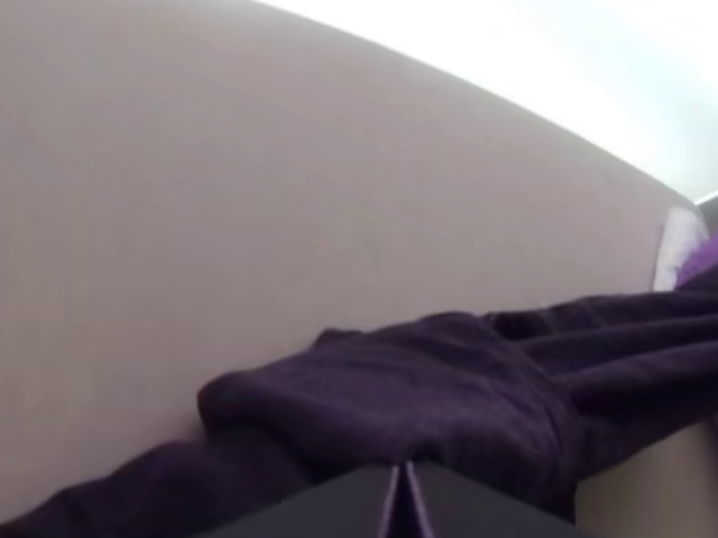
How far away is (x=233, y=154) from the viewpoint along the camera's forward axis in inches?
12.11

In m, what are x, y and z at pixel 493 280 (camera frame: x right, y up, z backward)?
(0.094, -0.007, -0.391)

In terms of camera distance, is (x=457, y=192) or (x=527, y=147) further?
(x=527, y=147)

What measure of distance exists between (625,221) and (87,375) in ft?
1.793

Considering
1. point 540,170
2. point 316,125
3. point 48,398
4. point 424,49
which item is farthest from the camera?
point 424,49

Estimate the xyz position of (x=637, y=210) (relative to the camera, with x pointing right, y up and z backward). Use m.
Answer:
(0.322, 0.075, -0.601)

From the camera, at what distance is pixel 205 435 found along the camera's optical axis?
23.1 centimetres

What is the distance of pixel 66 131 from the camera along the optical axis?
254mm

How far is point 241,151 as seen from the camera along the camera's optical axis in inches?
12.27

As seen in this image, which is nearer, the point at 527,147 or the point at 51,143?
the point at 51,143

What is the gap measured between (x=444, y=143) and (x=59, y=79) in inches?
10.94

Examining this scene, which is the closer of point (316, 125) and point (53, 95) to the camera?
point (53, 95)

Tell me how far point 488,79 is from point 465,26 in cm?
10.0

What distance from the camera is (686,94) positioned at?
716 mm

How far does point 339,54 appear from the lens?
0.397 m

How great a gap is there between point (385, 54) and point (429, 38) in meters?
0.187

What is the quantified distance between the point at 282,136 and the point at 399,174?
0.292 feet

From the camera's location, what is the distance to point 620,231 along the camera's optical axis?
55.0 cm

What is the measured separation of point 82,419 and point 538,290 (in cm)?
33.3

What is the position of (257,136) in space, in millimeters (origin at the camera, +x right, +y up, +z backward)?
(-60, 78, -323)

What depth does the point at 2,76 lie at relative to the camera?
24.3 cm

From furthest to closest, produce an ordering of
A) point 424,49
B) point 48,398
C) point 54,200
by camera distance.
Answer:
point 424,49
point 54,200
point 48,398

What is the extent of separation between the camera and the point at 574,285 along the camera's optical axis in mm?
453
